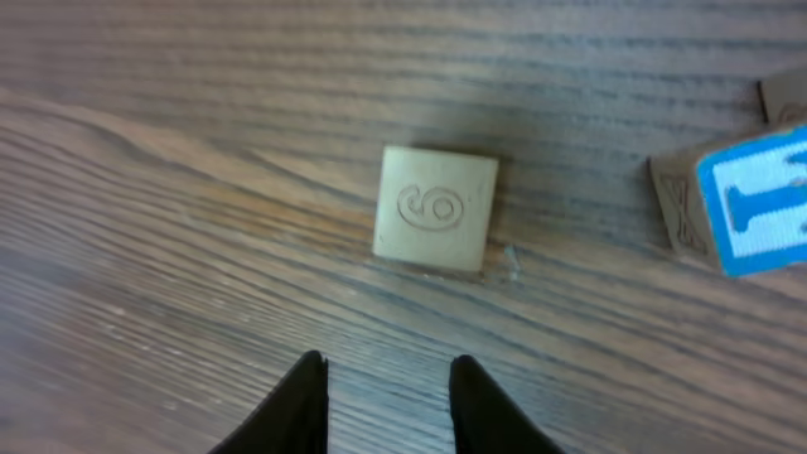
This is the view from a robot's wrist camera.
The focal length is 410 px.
**Question:** From the gripper's point of view, is the pale cube at (435, 208) more than 0.05 m off center from its aim line?
**Answer:** No

**Question:** Reply with right or left: which side of the pale cube at (435, 208) is the blue-lettered cube at (755, 203) on in the image?
**Answer:** right

